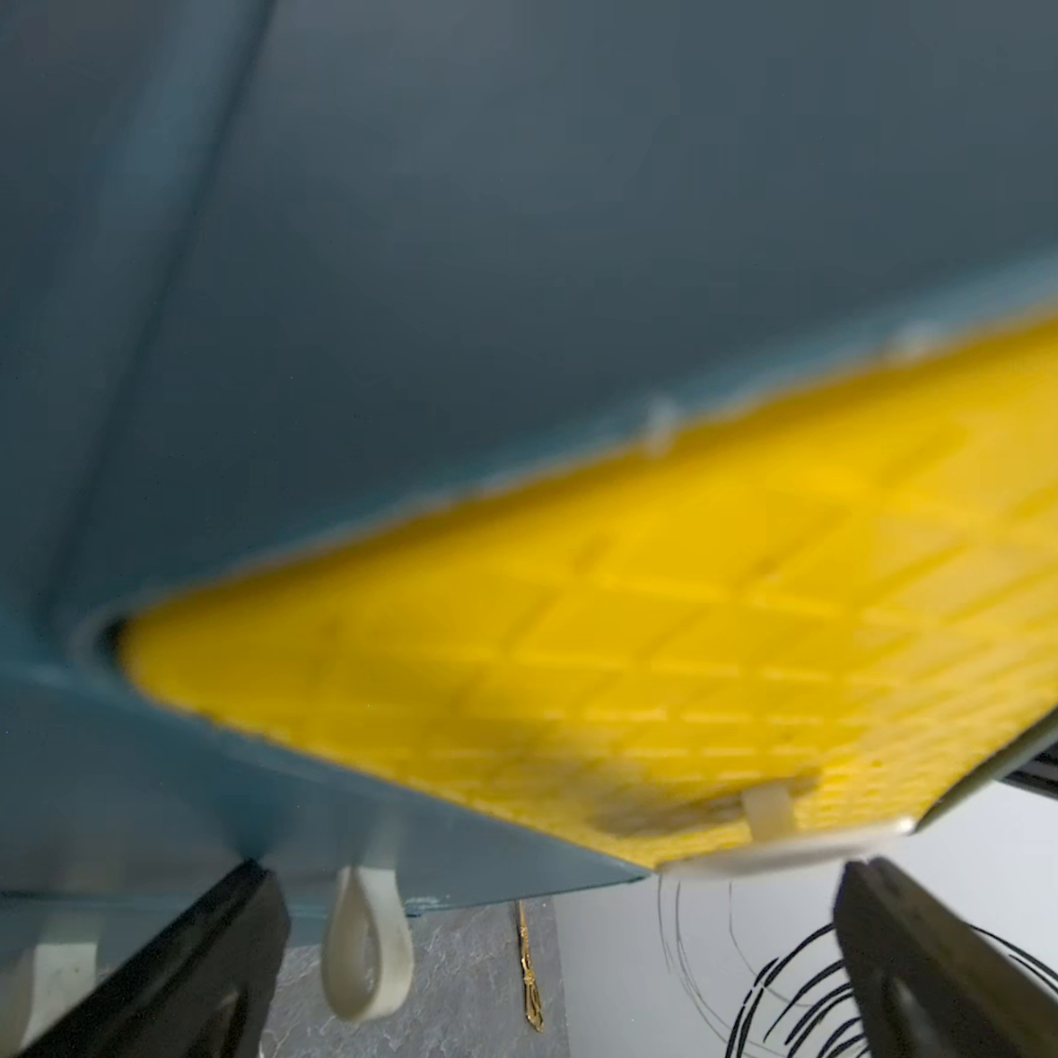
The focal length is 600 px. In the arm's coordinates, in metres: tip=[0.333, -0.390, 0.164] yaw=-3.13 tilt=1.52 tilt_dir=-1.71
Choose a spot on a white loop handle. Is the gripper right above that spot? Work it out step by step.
White loop handle: at (365, 942)
Where the gripper would land: (351, 923)
Gap right in the image ~ 0.004 m
Gap up in the image ~ -0.001 m
Image right, in the arm's axes = (cos(yaw), sin(yaw)) = (cos(-3.13), sin(-3.13)) = (-1.000, -0.012)
Image up, in the arm's axes = (-sin(yaw), cos(yaw)) = (0.012, -1.000)
Move = gap right * image right + gap up * image up = 0.004 * (-1.000, -0.012) + (-0.001) * (0.012, -1.000) = (-0.004, 0.001) m
New position = tip + move = (0.333, -0.390) + (-0.004, 0.001) = (0.329, -0.389) m
Distance to move = sqrt((-0.004)**2 + 0.001**2) = 0.004 m
Lined up (within 0.02 m)? 0.004 < 0.02, so yes
